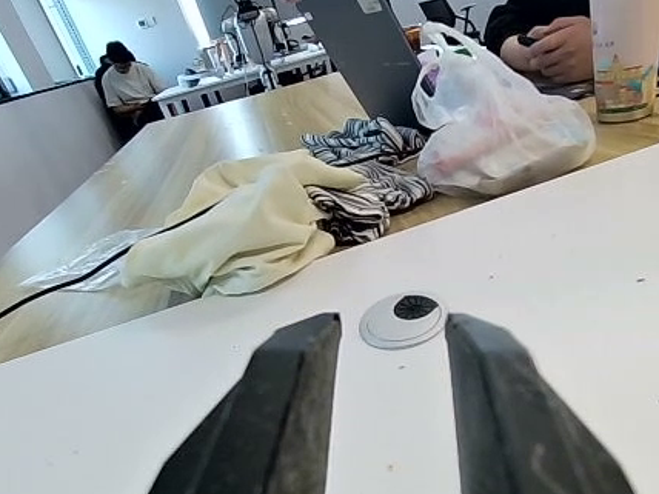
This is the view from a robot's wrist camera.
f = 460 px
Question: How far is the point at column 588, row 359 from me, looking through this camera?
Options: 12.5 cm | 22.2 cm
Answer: 22.2 cm

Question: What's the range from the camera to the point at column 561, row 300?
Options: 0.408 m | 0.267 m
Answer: 0.267 m

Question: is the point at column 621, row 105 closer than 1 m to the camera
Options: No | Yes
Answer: Yes

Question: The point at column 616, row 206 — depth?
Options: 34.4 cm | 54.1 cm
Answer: 34.4 cm

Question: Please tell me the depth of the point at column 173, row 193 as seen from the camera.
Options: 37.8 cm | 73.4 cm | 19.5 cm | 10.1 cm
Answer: 73.4 cm

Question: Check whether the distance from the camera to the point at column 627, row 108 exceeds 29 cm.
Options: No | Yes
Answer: Yes

